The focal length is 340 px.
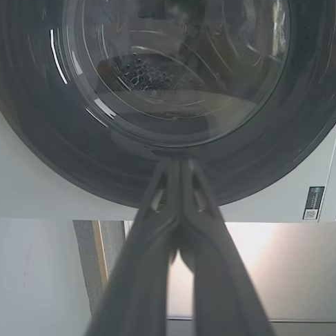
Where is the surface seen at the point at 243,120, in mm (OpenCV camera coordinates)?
(109, -70, 488)

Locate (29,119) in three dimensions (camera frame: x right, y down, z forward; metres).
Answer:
(-0.191, -0.067, 0.471)

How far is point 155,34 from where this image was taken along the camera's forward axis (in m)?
0.456

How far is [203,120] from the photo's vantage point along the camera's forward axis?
19.60 inches

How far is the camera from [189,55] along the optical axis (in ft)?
1.523

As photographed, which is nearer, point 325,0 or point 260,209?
point 325,0

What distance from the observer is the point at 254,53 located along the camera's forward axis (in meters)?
0.449

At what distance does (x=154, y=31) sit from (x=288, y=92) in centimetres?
20.3

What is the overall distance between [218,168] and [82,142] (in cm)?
19.9

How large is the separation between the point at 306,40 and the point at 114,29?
257 millimetres

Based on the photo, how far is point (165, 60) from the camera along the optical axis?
47.2 centimetres

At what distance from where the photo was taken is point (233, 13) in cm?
42.7

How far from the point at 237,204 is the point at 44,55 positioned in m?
0.361

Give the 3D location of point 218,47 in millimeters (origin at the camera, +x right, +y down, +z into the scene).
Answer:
(69, -167, 453)

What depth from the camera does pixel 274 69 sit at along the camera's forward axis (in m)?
0.451

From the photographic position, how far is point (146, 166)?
19.64 inches

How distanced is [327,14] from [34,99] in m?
0.394

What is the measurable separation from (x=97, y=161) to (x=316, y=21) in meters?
0.352

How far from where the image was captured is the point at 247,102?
479 mm
